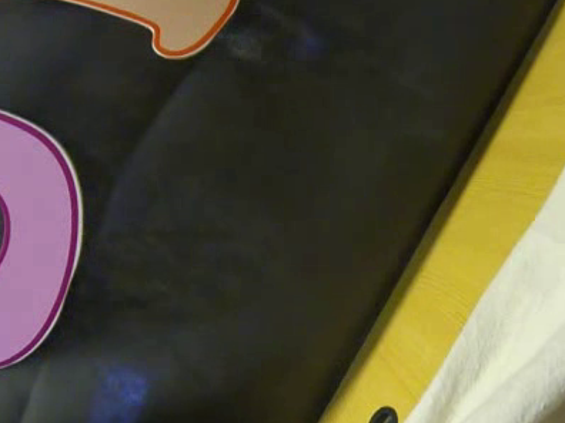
The camera is separated from the wooden table seen at x=494, y=195 by 44 centimeters.
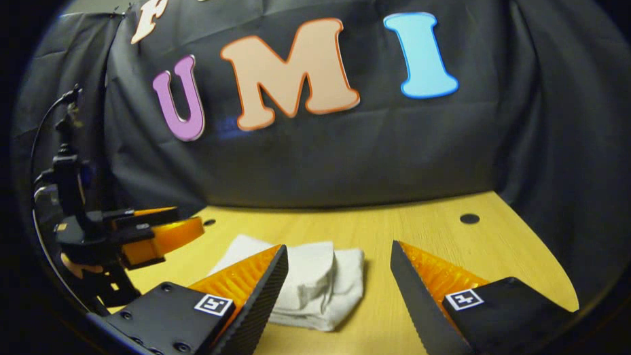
The camera is separated from point x=231, y=276 by 11 centimeters.
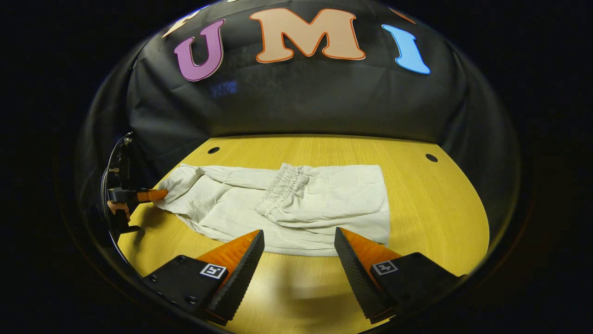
The camera is separated from the trousers seen at x=301, y=204 by 28 centimeters.
